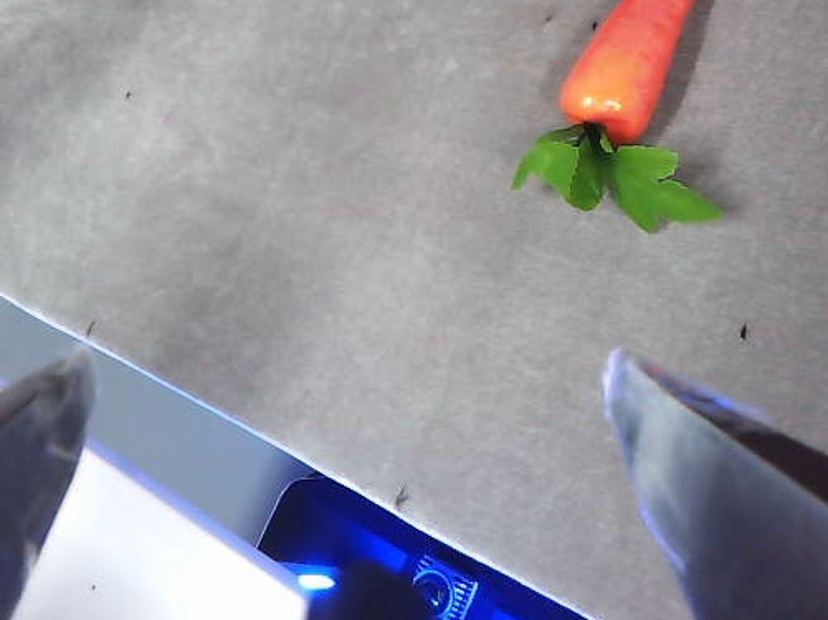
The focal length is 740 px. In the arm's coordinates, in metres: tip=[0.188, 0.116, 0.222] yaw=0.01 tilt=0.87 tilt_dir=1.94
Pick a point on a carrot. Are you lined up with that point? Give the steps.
Carrot: at (640, 19)
Where the gripper would land, going straight down: (545, 489)
Offset right in the picture ≈ 0.067 m
Offset up in the picture ≈ 0.194 m
Picture right, in the arm's axes = (cos(yaw), sin(yaw)) = (cos(0.01), sin(0.01)) = (1.000, 0.010)
Picture up, in the arm's axes = (-sin(yaw), cos(yaw)) = (-0.010, 1.000)
Move = offset right × picture right + offset up × picture up = 0.067 × (1.000, 0.010) + 0.194 × (-0.010, 1.000) = (0.065, 0.195) m
Target = tip + move = (0.188, 0.116) + (0.065, 0.195) = (0.253, 0.311) m
Length of the move = √(0.065² + 0.195²) = 0.206 m
Lined up (within 0.02 m)? 0.206 ≥ 0.02, so no
